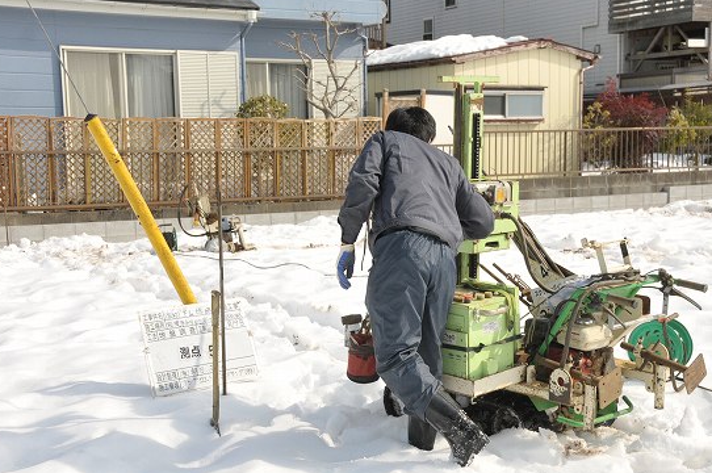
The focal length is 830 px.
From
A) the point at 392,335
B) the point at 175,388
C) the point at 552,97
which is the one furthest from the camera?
the point at 552,97

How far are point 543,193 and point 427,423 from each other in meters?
11.7

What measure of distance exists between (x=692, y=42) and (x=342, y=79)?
37.7ft

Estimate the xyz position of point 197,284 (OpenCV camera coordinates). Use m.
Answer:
(-1.68, 0.51, 8.84)

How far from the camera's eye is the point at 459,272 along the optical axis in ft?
15.1

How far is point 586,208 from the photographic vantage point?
15.5 m

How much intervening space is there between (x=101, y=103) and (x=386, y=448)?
1200 cm

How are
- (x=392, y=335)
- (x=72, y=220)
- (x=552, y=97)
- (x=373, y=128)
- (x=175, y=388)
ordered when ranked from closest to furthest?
(x=392, y=335)
(x=175, y=388)
(x=72, y=220)
(x=373, y=128)
(x=552, y=97)

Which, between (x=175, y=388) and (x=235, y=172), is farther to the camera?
(x=235, y=172)

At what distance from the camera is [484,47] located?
59.4 ft

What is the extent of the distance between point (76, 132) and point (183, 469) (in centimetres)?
974

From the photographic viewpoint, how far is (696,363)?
4.28 m

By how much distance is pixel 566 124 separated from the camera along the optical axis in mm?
19223

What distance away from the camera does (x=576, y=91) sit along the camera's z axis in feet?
63.2

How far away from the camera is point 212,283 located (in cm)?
879

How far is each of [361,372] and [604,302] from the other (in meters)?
1.36

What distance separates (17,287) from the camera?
8883 mm

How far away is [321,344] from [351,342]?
182 cm

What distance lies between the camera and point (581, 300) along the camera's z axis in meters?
4.20

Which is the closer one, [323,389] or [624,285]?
[624,285]

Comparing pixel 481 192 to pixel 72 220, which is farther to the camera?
pixel 72 220

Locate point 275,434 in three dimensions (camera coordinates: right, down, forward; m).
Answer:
(-0.44, 1.07, 4.49)

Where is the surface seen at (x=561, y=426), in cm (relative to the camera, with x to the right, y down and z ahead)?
(112, 103, 446)
